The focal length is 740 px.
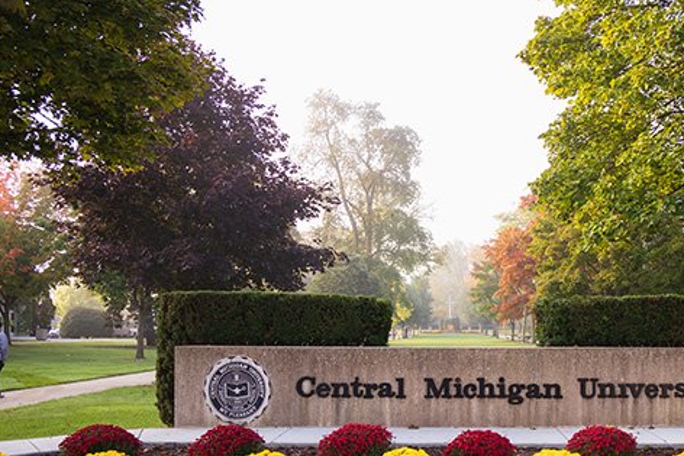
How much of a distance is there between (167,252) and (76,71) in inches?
390

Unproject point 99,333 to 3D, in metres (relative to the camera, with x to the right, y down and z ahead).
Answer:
(-23.90, 10.44, 73.34)

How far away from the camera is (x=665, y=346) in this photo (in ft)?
36.5

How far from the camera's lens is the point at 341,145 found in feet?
163

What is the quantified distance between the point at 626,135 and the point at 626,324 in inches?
227

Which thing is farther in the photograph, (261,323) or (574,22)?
(574,22)

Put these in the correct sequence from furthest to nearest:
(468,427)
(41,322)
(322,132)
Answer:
(41,322), (322,132), (468,427)

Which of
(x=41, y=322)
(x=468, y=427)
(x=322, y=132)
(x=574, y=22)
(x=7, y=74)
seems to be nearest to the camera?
(x=7, y=74)

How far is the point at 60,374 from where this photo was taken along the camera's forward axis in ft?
78.0

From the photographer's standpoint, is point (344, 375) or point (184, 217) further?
point (184, 217)

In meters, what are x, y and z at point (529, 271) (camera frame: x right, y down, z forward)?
(11.59, 2.69, 45.57)

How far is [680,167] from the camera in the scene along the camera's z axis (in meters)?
13.4

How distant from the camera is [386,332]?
11.4m

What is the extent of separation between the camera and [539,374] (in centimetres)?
1093

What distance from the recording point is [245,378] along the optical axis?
10.9 meters

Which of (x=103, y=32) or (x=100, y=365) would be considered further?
(x=100, y=365)

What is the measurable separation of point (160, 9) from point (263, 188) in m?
9.50

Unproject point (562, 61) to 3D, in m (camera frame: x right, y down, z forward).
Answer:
(4.98, -3.75, 16.74)

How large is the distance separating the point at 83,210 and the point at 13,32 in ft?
38.1

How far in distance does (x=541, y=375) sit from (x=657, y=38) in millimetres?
5621

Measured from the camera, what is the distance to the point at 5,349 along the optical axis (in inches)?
648

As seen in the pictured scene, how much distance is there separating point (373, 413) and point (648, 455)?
390 centimetres

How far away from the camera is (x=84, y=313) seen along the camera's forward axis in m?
71.4
